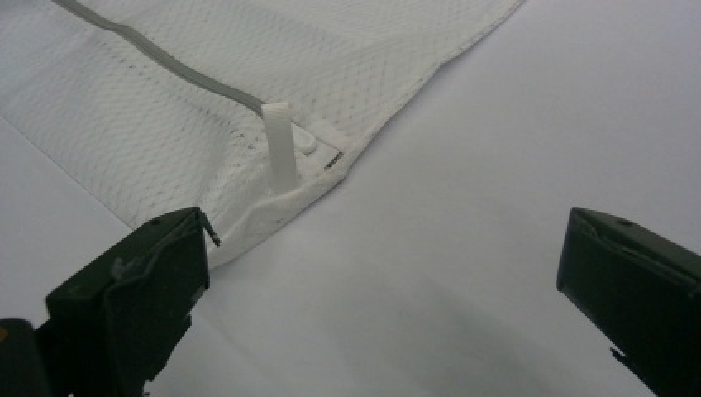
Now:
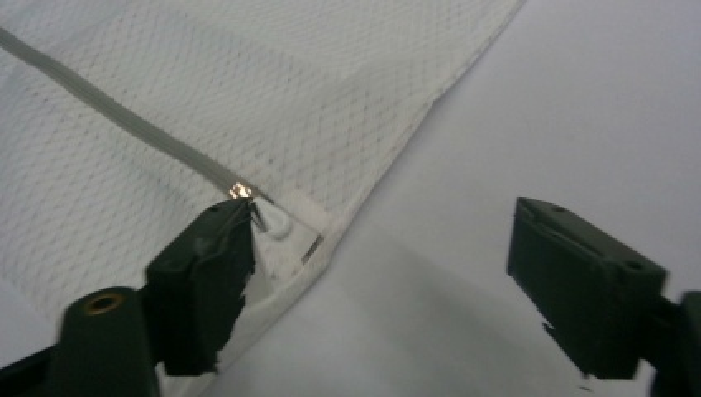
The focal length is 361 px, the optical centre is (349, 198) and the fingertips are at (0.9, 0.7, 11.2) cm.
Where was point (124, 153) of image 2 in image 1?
[179, 93]
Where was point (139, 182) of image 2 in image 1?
[191, 114]
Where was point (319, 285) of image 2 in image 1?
[338, 190]
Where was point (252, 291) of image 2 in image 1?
[281, 188]
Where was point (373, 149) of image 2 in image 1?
[389, 93]
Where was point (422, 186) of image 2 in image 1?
[429, 123]
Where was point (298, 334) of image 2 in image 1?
[317, 226]
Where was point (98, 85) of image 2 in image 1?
[161, 46]
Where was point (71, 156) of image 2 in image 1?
[135, 94]
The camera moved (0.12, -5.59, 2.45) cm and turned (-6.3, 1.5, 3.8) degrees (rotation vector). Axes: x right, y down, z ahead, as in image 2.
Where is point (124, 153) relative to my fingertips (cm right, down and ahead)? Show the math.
Match in image 1: (179, 93)
Lens distortion: small
Without the rotation = (179, 93) rotated by (6.3, -1.5, -3.8) degrees = (152, 59)
Parallax in y = 59 − 153 = -94 px
Pixels from centre = 59 − 198 = -139 px
Depth = (focal length × move down − pixels from centre × move ahead) ÷ parallax = (361 × (-5.59) − (-139) × 2.45) ÷ (-94) = (-2017.99 − (-340.55)) ÷ (-94) = -1677.44 ÷ (-94) = 17.8 cm
Right of the camera ≈ -11.2 cm
Down from the camera ≈ -2.3 cm
From the fingertips = (right, down, depth) − fingertips = (-11.2, -2.3, 17.8) − (0.9, 0.7, 11.2) = (-12.1, -3.0, 6.6) cm
Between the fingers? no
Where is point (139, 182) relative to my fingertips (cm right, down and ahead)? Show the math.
Match in image 1: (191, 114)
Lens distortion: small
Without the rotation = (191, 114) rotated by (6.3, -1.5, -3.8) degrees = (168, 81)
Parallax in y = 81 − 182 = -101 px
Pixels from centre = 81 − 198 = -117 px
Depth = (focal length × move down − pixels from centre × move ahead) ÷ parallax = (361 × (-5.59) − (-117) × 2.45) ÷ (-101) = (-2017.99 − (-286.65)) ÷ (-101) = -1731.34 ÷ (-101) = 17.1 cm
Right of the camera = (x − centre x) × depth ÷ focal length = (139 − 349) × 17.1 ÷ 361 = -9.9 cm
Down from the camera = (y − centre y) × depth ÷ focal length = (182 − 198) × 17.1 ÷ 361 = -0.8 cm
From the fingertips = (right, down, depth) − fingertips = (-9.9, -0.8, 17.1) − (0.9, 0.7, 11.2) = (-10.8, -1.5, 5.9) cm
Between the fingers? no
